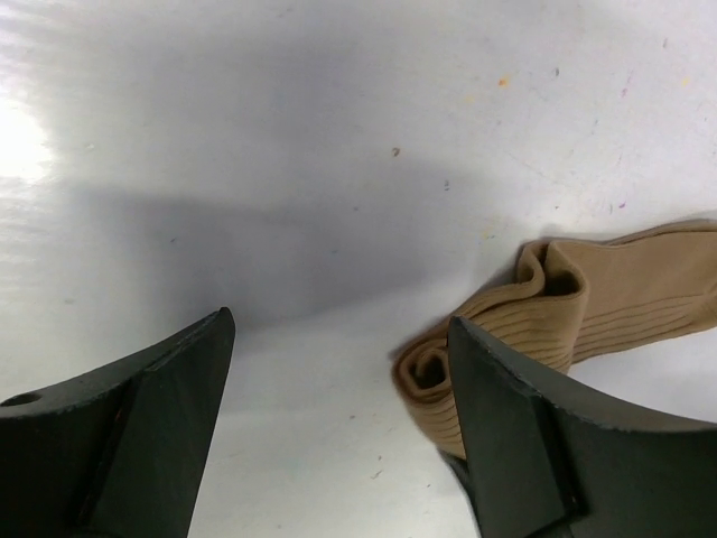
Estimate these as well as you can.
Determine whether point (177, 21) is positioned at a distance of less than 4.6 cm from the camera. (Y/N)
N.
Point (199, 160) — depth?
About 12.4 cm.
Work out how far point (180, 324) is from the camera's viewpoint.
About 14.9 cm.
Can you tell how far point (270, 37) is from the camera?
About 11.5 cm.
Can you tell how far point (406, 185) is from the camera?
About 15.3 cm.
which one is more distant point (263, 271) or point (476, 229)
Point (476, 229).
Distance, point (476, 229) to point (406, 185)?
About 4.1 cm.
